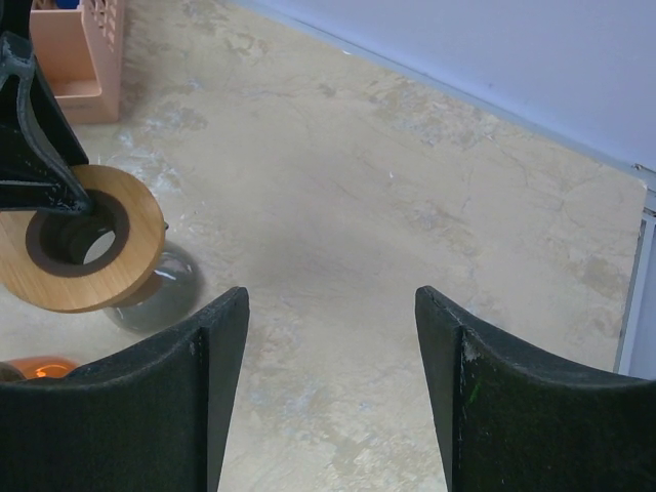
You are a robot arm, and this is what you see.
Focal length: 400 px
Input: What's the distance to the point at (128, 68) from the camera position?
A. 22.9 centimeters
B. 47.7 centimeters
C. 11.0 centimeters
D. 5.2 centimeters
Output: B
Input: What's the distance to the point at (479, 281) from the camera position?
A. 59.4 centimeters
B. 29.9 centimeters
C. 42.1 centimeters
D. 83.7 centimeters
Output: C
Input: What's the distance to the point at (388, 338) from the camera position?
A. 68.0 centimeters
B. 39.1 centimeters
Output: B
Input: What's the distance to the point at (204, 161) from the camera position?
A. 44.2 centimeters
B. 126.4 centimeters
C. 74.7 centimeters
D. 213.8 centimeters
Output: A
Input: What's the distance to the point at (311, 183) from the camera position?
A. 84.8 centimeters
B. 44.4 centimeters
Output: B
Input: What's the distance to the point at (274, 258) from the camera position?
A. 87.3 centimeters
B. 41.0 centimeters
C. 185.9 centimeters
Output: B
